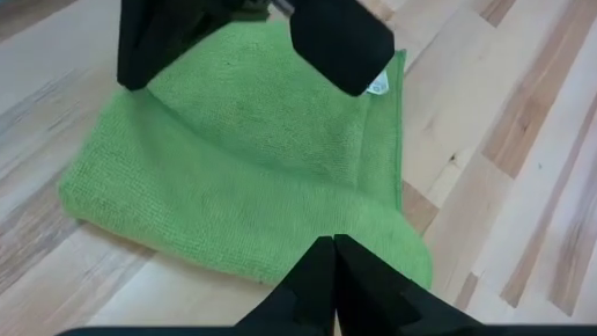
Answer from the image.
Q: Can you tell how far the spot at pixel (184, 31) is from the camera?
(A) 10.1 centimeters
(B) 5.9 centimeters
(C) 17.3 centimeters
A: C
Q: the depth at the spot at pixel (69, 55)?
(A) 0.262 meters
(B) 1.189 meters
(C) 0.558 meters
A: A
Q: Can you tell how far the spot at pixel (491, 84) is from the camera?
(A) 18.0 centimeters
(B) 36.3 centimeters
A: B
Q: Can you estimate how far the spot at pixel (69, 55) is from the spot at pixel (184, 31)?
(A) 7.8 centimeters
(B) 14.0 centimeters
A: B
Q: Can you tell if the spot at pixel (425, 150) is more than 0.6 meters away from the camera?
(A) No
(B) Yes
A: A
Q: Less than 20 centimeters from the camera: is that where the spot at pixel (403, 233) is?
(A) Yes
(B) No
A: B
